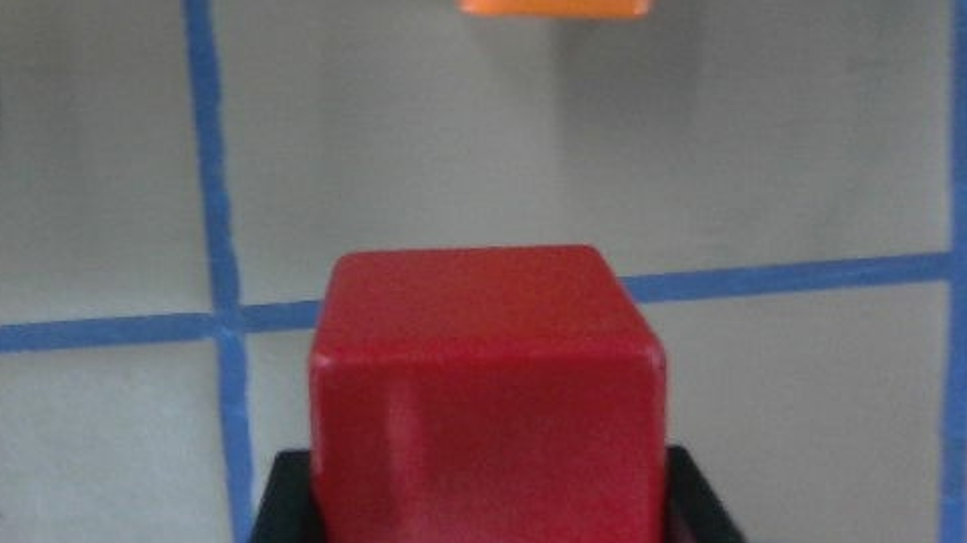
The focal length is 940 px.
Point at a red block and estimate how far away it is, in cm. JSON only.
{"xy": [489, 382], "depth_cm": 13.2}
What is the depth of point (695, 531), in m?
0.13
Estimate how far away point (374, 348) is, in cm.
13.4
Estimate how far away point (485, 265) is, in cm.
16.6
